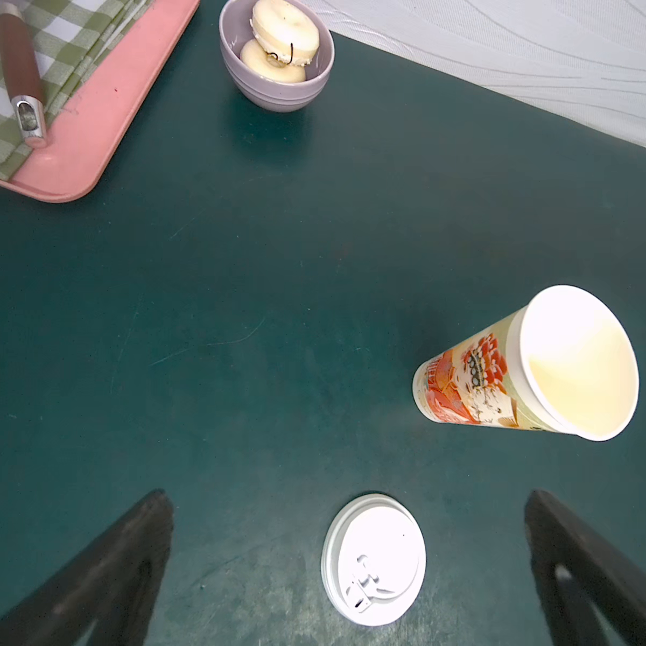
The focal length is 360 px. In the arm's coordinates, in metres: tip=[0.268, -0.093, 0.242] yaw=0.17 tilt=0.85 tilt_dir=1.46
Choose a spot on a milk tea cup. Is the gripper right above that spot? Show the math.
Milk tea cup: at (467, 386)
Where the gripper would land: (267, 472)
Offset right in the picture ≈ 0.131 m
Offset up in the picture ≈ 0.057 m
Picture right, in the arm's axes = (cos(yaw), sin(yaw)) = (cos(0.17), sin(0.17)) = (0.986, 0.169)
Picture up, in the arm's axes = (-sin(yaw), cos(yaw)) = (-0.169, 0.986)
Move = offset right · picture right + offset up · picture up = 0.131 · (0.986, 0.169) + 0.057 · (-0.169, 0.986) = (0.120, 0.078) m
Target = tip + move = (0.268, -0.093) + (0.120, 0.078) = (0.388, -0.015) m
Distance to move = √(0.120² + 0.078²) = 0.143 m
Lined up (within 0.02 m)? 0.143 ≥ 0.02, so no
